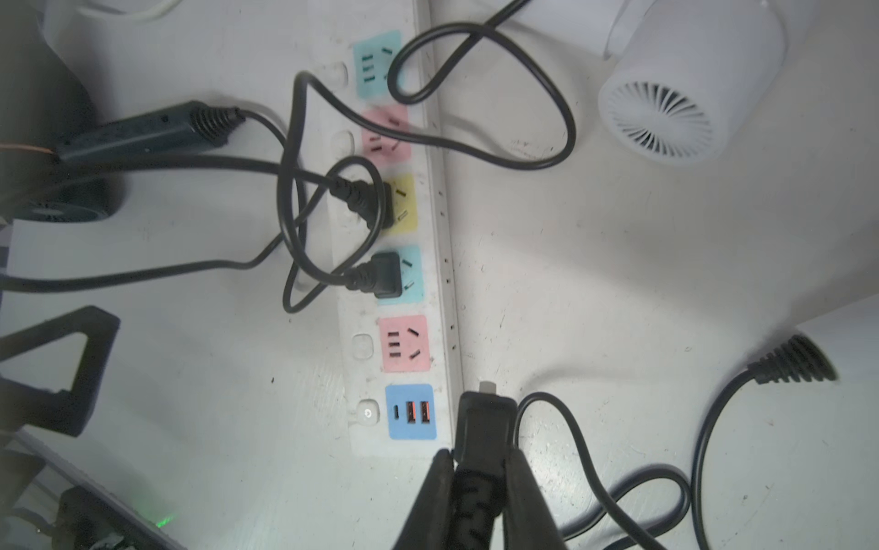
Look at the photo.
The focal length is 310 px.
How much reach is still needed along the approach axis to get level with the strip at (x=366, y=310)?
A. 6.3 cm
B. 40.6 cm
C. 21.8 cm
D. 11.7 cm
D
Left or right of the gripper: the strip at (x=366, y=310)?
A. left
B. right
A
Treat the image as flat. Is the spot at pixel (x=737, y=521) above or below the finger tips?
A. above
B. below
B
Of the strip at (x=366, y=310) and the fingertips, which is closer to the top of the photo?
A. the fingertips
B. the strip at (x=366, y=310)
B
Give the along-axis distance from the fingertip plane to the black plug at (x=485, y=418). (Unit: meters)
0.005 m.
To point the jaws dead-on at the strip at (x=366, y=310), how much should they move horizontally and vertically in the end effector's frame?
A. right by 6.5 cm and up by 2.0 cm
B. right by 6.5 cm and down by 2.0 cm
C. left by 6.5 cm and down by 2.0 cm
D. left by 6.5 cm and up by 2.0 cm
C
